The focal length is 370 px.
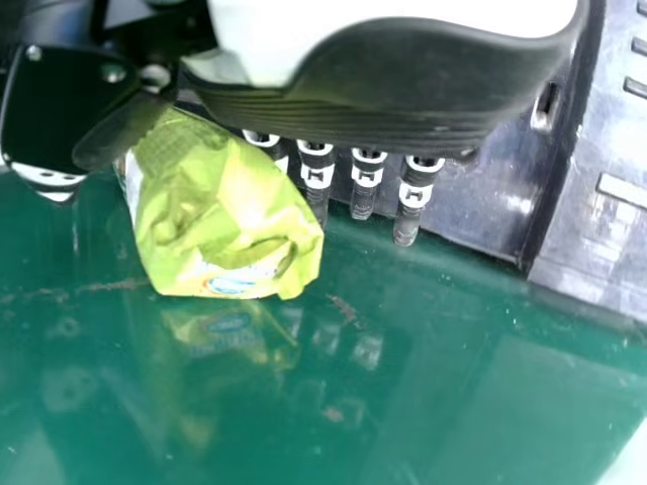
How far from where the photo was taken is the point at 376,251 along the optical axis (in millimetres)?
169

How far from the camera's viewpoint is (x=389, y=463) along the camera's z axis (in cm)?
6.7

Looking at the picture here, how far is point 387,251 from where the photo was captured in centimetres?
17.2

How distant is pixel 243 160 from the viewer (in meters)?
0.098

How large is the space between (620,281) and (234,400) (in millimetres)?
159

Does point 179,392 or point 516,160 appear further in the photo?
point 516,160

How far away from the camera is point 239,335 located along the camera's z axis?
3.76 inches

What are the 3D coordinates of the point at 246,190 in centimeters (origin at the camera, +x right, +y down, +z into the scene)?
(-2.5, -0.8, 9.7)

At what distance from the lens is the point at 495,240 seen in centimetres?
18.1

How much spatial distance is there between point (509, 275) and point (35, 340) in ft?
0.630

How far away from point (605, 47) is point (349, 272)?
14.2 cm

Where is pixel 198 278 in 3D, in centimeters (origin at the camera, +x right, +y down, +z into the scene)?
(-3.6, 1.6, 9.2)

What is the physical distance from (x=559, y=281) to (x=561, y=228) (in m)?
0.024

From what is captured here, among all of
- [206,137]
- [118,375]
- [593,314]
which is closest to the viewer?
[118,375]

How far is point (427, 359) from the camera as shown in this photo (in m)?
0.104

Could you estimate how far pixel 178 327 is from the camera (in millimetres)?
92

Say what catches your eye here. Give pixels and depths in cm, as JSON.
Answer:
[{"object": "packet", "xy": [227, 217], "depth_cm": 9.3}]

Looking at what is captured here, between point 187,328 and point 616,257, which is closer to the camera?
point 187,328
